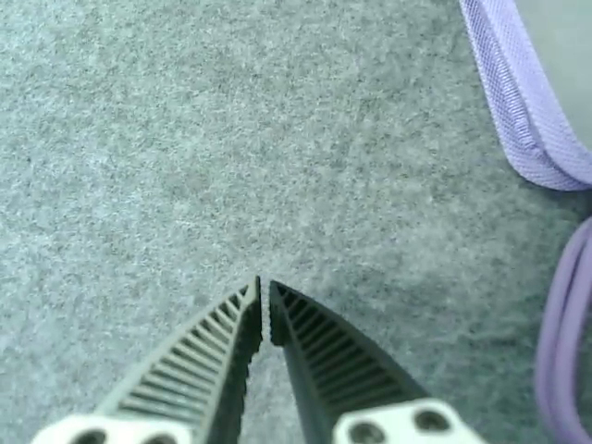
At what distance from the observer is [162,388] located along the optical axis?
0.087 meters

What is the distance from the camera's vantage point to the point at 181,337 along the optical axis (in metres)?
0.103

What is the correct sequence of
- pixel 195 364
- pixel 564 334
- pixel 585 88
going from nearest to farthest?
pixel 195 364 < pixel 564 334 < pixel 585 88

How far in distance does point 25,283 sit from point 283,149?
12.7 cm

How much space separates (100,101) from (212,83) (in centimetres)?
5.6

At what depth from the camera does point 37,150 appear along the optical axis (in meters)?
0.200

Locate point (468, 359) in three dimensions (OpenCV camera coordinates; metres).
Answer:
(0.060, 0.047, 0.145)

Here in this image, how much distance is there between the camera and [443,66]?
0.173m

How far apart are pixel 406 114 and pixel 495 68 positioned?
0.036 m

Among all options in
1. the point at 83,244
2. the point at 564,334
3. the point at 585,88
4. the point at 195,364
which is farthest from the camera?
the point at 83,244

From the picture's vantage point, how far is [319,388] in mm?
87

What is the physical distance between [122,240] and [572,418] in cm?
17.5

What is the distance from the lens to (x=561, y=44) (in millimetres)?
166

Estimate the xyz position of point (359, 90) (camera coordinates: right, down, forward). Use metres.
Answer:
(0.027, -0.057, 0.177)

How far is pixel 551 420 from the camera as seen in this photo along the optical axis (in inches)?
5.17

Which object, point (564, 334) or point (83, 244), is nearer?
point (564, 334)

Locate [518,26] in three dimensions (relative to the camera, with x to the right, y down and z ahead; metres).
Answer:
(0.082, -0.072, 0.153)

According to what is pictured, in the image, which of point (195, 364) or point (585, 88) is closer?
point (195, 364)

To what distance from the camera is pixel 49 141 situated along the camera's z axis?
20.0cm

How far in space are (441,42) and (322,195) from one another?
3.24 inches

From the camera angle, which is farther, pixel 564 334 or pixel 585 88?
pixel 585 88

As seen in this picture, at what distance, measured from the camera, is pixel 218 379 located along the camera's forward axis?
0.289 feet

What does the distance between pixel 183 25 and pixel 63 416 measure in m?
0.180
